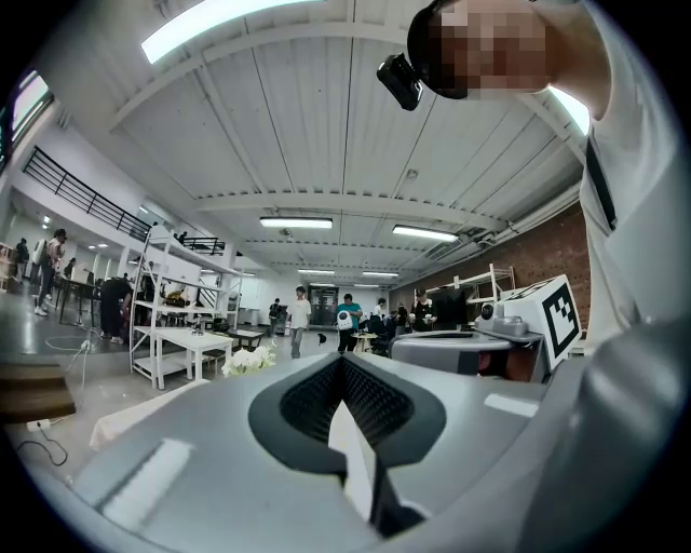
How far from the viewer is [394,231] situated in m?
2.608

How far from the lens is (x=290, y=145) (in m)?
1.515

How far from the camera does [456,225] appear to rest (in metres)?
2.850

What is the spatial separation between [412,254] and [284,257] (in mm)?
3941

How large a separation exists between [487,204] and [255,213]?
4284 millimetres

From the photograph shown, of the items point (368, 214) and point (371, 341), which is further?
point (371, 341)

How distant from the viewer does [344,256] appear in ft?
16.195

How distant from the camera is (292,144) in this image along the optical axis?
4.916 feet

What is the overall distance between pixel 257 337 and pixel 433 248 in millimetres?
4568

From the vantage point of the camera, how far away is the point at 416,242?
3.873 metres

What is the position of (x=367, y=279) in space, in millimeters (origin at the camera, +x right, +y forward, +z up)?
(815, 5510, -172)

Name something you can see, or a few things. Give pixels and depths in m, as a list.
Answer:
- flowers [249,360]: 0.429 m

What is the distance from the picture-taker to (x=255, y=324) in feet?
17.686

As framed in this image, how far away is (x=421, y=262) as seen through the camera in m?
4.764

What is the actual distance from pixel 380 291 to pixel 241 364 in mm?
5543

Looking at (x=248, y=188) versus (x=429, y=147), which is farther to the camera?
(x=248, y=188)

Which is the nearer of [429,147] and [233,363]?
[233,363]

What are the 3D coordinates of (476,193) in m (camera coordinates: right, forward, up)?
(2.075, 1.976, 1.256)
